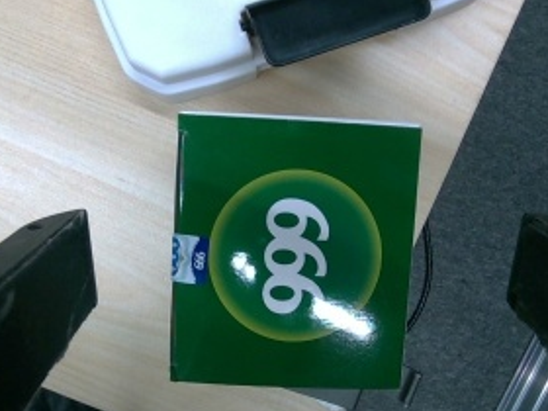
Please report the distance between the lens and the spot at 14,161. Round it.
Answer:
Estimated at 20 centimetres.
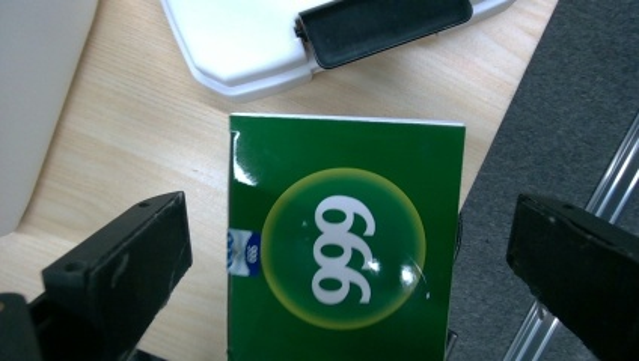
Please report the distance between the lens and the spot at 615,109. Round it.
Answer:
Estimated at 80 centimetres.
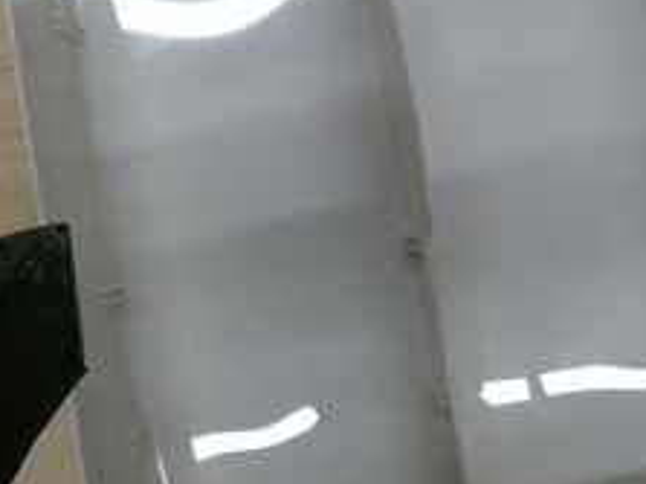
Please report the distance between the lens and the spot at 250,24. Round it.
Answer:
Estimated at 17 centimetres.
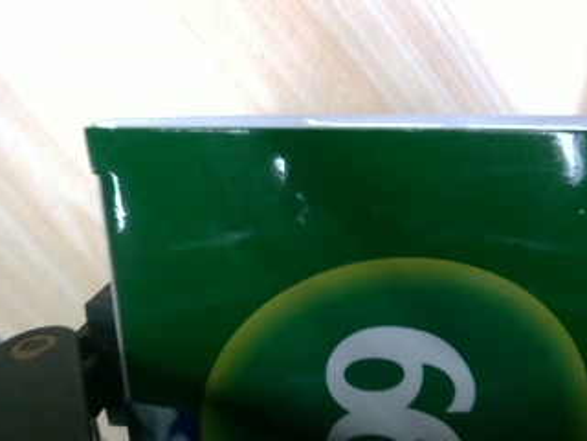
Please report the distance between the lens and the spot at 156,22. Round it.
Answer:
Estimated at 15 centimetres.
